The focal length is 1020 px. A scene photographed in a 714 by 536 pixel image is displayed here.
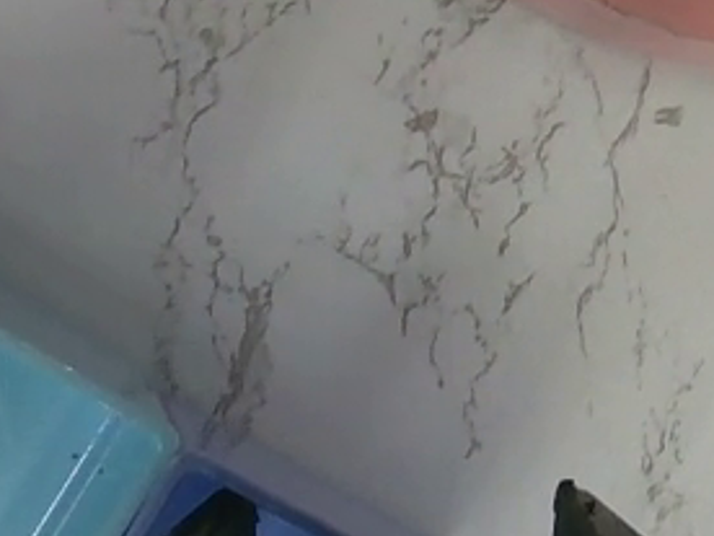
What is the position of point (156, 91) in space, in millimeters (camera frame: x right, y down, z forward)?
(-38, -33, 198)

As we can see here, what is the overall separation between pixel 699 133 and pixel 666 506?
83 millimetres

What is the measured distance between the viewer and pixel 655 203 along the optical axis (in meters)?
0.220

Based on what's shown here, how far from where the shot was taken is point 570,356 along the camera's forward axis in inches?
8.48

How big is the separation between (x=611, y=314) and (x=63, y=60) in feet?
0.399

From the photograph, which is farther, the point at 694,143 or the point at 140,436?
the point at 694,143

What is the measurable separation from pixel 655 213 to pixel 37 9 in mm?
131

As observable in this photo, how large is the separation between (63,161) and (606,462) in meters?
0.128

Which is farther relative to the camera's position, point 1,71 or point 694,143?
point 694,143

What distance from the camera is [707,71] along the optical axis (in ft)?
0.730

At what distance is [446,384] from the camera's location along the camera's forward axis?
210mm

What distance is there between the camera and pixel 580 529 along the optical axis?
11.9 centimetres

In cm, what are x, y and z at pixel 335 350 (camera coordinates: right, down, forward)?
(-0.4, 1.7, 20.5)

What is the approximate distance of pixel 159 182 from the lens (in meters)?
0.198

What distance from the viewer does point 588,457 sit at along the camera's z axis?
0.710 ft

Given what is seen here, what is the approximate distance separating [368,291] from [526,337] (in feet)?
0.117

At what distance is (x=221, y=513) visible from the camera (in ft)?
0.421

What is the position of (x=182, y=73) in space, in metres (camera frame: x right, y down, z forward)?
(-0.033, -0.036, 0.199)

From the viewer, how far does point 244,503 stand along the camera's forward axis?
0.137m

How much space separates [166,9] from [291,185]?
4.0 centimetres
